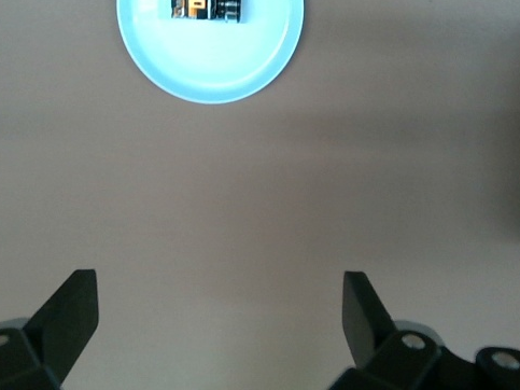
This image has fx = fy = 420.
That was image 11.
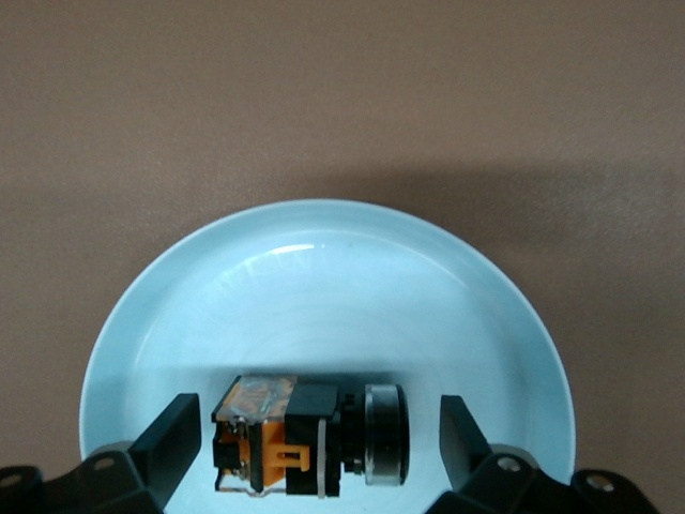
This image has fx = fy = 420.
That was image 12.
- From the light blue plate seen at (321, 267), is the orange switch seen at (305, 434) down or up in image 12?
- Down
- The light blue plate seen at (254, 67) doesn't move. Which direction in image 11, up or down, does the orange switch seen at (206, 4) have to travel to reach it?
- Down
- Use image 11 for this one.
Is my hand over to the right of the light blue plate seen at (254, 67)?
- No
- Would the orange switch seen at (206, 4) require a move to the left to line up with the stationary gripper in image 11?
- No
